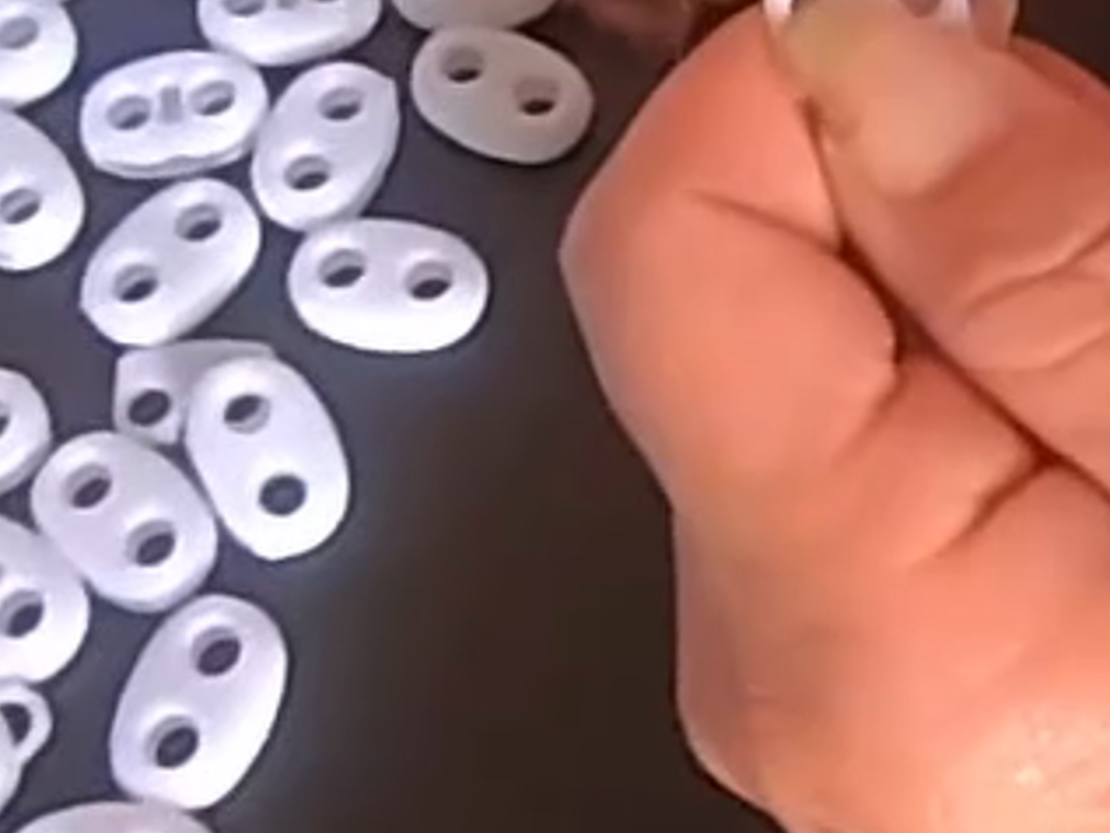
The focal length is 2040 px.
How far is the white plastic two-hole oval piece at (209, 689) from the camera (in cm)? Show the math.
Edges: (239, 598), (162, 802)
Physical size ~ 2.3 cm
Apparent size = sqrt((239 - 162)**2 + (802 - 598)**2) = 218 px
Depth = focal length * physical size / apparent size = 2040 * 2.3 / 218 = 21.5 cm
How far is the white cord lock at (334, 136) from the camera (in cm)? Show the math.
Edges: (325, 63), (325, 224)
Physical size ~ 1.9 cm
Apparent size = 224 - 63 = 161 px
Depth = focal length * physical size / apparent size = 2040 * 1.9 / 161 = 24.1 cm
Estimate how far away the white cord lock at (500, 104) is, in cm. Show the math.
Edges: (410, 95), (594, 95)
Physical size ~ 2.2 cm
Apparent size = 594 - 410 = 184 px
Depth = focal length * physical size / apparent size = 2040 * 2.2 / 184 = 24.4 cm
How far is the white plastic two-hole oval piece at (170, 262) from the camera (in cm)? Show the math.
Edges: (96, 329), (243, 194)
Physical size ~ 2.3 cm
Apparent size = sqrt((243 - 96)**2 + (329 - 194)**2) = 200 px
Depth = focal length * physical size / apparent size = 2040 * 2.3 / 200 = 23.5 cm
